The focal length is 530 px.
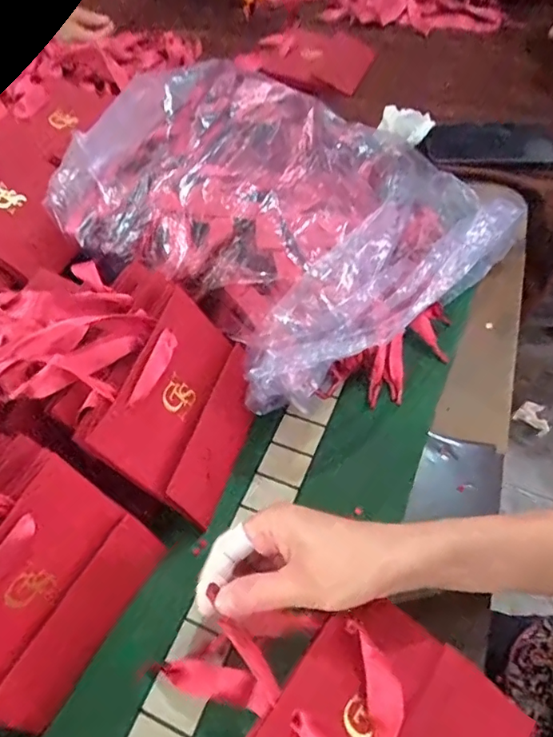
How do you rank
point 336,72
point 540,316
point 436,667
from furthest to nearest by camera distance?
point 540,316 → point 336,72 → point 436,667

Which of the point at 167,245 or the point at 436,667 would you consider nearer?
the point at 436,667

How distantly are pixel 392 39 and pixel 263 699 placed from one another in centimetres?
102.1

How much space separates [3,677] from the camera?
32.4 centimetres

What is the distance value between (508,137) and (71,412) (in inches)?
28.51

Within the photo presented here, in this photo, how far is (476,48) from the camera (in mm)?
812

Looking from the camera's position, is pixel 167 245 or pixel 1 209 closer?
pixel 167 245

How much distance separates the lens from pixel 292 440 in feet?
1.54

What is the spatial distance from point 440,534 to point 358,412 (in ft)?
0.55

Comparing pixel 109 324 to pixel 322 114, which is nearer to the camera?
pixel 109 324

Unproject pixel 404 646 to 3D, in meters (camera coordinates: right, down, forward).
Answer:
(0.083, 0.180, 0.345)

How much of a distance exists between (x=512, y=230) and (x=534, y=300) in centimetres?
48.5

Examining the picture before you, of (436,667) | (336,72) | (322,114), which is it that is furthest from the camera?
(336,72)

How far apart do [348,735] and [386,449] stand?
0.707 ft

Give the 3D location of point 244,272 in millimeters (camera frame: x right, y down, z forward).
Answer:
(-27, -82, 454)

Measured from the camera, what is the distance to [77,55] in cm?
77.2

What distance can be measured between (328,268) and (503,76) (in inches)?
23.29

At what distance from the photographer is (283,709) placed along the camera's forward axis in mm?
304

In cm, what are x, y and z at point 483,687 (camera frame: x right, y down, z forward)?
(13.2, 20.4, 33.8)

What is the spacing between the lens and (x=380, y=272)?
0.45 m

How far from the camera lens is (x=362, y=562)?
0.32 m

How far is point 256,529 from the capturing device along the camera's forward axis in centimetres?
33.1

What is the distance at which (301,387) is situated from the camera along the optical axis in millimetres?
425
